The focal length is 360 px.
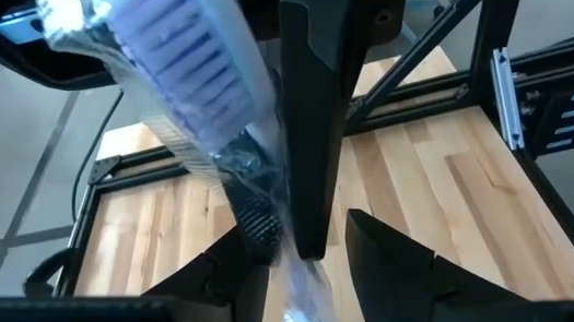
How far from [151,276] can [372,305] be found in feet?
1.790

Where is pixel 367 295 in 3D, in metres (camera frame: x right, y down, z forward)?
(0.021, 0.034, 0.090)

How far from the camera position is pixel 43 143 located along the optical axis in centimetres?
233.2

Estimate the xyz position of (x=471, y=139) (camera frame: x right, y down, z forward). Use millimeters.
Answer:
(297, -35, 571)

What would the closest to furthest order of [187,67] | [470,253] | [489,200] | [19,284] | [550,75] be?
[187,67] < [470,253] < [489,200] < [550,75] < [19,284]

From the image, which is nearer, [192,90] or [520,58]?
[192,90]

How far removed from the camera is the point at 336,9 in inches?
3.12

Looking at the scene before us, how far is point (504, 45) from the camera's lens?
20.62 inches

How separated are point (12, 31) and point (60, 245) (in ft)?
6.476

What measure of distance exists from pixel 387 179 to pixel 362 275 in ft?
1.606

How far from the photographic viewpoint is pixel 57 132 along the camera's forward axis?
2.376 m

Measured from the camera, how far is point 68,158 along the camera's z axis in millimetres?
2164

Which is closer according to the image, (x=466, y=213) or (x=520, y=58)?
(x=466, y=213)

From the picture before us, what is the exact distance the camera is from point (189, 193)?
0.643 metres

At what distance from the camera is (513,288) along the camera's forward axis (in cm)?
42.3

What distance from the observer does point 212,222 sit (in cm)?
59.2

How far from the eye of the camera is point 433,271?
6.7cm

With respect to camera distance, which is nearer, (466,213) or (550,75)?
(466,213)

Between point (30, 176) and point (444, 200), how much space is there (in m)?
2.443

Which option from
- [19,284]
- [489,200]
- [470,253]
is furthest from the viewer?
[19,284]

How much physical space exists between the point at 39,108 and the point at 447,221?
9.936 ft

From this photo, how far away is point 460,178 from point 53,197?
2.151 metres

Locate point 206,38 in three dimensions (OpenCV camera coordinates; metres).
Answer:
(-0.018, -0.027, 0.077)
